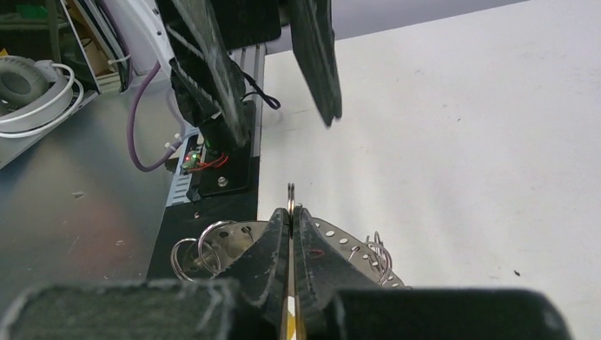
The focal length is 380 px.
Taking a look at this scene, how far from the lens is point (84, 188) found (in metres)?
0.555

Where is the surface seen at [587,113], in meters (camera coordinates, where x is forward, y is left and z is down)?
(0.458, -0.350, -0.069)

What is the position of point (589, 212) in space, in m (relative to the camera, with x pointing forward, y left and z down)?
(0.366, -0.282, 0.041)

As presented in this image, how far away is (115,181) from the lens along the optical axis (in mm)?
553

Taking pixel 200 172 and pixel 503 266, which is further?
pixel 200 172

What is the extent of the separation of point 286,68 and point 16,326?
2.227 ft

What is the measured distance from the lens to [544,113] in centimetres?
47.3

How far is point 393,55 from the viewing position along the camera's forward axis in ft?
2.105

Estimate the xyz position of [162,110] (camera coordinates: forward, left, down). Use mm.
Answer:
(671, 248, -107)

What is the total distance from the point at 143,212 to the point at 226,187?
0.385ft

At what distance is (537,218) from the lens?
0.372 metres

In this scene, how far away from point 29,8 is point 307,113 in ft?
1.917

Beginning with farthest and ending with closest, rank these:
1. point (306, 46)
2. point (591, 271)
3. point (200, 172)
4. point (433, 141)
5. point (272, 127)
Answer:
point (272, 127), point (200, 172), point (433, 141), point (591, 271), point (306, 46)

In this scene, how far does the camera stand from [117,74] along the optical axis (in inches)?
29.74

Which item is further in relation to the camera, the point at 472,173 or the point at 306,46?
the point at 472,173

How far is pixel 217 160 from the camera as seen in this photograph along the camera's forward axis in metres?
0.526

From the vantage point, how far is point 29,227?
20.48 inches

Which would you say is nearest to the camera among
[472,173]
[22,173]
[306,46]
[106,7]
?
[306,46]

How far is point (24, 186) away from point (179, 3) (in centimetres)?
60.0

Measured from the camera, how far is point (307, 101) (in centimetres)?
59.4

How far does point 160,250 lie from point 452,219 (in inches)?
13.01

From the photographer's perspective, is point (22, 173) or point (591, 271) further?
point (22, 173)
